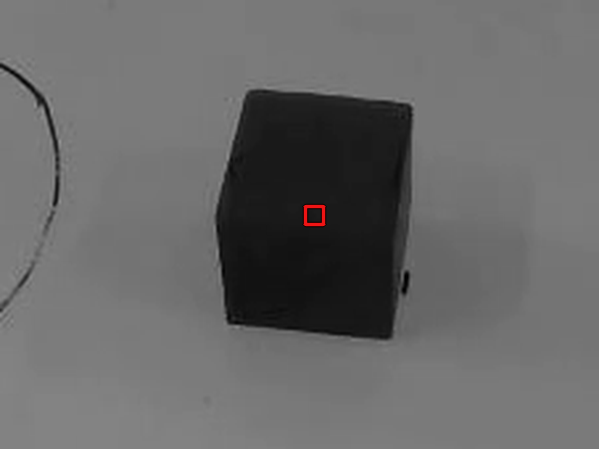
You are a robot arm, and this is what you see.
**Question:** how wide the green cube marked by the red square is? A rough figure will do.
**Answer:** 5 cm.

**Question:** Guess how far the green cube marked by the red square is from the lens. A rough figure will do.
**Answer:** 43 cm.

